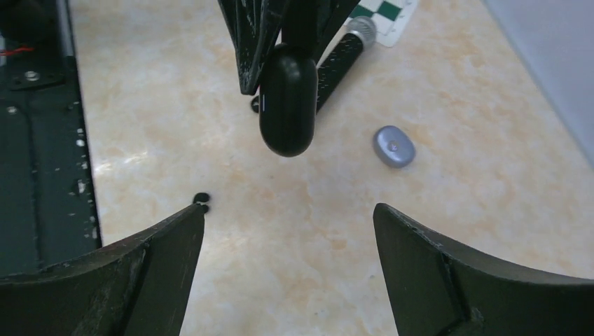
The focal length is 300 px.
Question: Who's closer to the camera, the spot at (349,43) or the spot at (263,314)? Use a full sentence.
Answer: Comparing the spot at (349,43) and the spot at (263,314), the smaller distance from the camera belongs to the spot at (263,314).

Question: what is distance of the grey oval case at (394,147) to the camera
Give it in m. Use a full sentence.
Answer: The grey oval case at (394,147) is at a depth of 0.417 m.

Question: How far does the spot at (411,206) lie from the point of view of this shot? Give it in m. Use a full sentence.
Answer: In this image, the depth of the spot at (411,206) is roughly 0.419 m.

